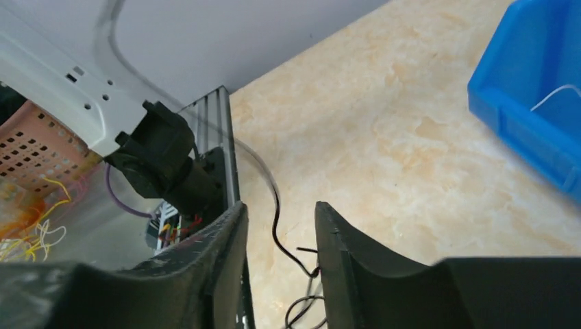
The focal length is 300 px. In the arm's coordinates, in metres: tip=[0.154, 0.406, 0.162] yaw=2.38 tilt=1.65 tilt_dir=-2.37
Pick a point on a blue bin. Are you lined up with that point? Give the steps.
Blue bin: pixel (529, 63)
Where the gripper would land, going straight down: (361, 307)
Gap right in the picture ≈ 0.189 m
Gap up in the picture ≈ 0.142 m
Picture right, in the arm's axes = (cos(yaw), sin(yaw)) = (cos(2.38), sin(2.38)) = (-0.724, 0.690)
Picture up, in the arm's axes = (-sin(yaw), cos(yaw)) = (-0.690, -0.724)
Move = gap right × picture right + gap up × picture up = 0.189 × (-0.724, 0.690) + 0.142 × (-0.690, -0.724) = (-0.235, 0.028) m
Goal = tip + move = (0.154, 0.406) + (-0.235, 0.028) = (-0.081, 0.434) m
Distance to move = √((-0.235)² + 0.028²) = 0.237 m
Lined up (within 0.02 m)? 0.237 ≥ 0.02, so no
